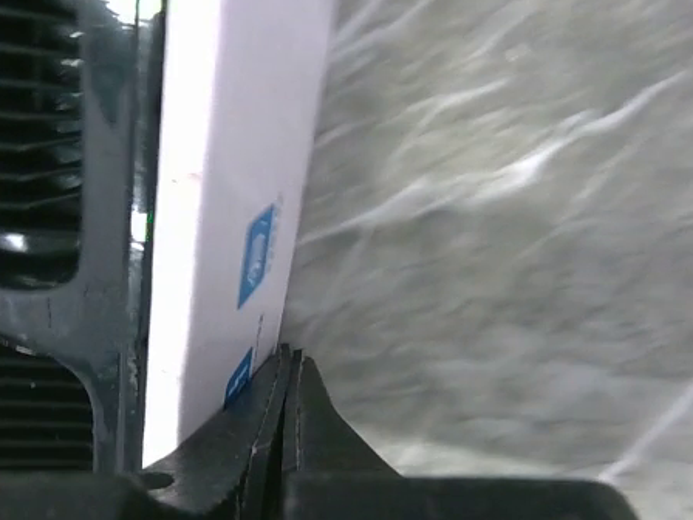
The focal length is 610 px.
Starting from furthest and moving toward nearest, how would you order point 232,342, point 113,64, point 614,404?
1. point 614,404
2. point 232,342
3. point 113,64

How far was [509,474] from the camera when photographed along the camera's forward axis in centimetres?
15.2

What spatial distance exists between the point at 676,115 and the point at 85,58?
104 mm

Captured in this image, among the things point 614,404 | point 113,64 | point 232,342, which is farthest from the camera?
point 614,404

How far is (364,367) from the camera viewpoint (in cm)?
14.8

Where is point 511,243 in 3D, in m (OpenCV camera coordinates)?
(0.035, -0.003, 0.131)

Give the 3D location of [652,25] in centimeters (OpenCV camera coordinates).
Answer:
(5.4, -4.2, 11.3)

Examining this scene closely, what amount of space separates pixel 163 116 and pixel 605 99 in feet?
0.27

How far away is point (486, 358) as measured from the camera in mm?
142

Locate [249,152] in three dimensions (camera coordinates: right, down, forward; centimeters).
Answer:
(-1.6, -1.8, 10.1)

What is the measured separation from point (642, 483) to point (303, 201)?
105 millimetres

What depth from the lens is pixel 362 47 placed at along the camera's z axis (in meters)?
0.12

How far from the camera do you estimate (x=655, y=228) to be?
0.12 metres

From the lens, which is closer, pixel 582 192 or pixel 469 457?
pixel 582 192

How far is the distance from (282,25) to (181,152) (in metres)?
0.03

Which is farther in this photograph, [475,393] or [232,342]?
[475,393]

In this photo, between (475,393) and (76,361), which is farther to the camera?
(475,393)

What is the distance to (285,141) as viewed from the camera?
11.4cm

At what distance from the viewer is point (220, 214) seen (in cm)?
9.8

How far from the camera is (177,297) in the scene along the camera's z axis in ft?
0.32

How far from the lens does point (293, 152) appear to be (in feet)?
0.39

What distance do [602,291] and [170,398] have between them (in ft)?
0.30
